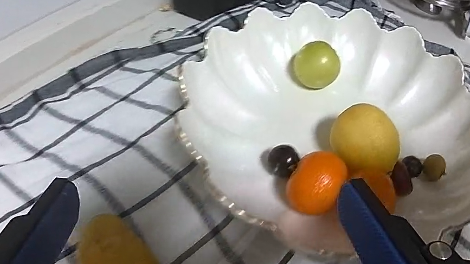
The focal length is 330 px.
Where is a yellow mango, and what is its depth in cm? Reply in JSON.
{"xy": [118, 261], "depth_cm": 18.5}
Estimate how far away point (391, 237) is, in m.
0.074
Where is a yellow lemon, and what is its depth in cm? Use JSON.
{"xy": [364, 139], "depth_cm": 22.9}
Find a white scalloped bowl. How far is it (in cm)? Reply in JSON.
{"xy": [418, 67], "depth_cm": 30.8}
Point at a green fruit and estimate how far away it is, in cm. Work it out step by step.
Location: (315, 64)
Edge pixels: (296, 83), (334, 49)
Apparent size = √((334 - 296)² + (83 - 49)²) = 51 px
Actual size ≈ 5.3 cm
Depth = focal length · actual size / apparent size = 330 · 5.3 / 51 = 34.3 cm
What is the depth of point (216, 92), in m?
0.302
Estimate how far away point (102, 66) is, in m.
0.380
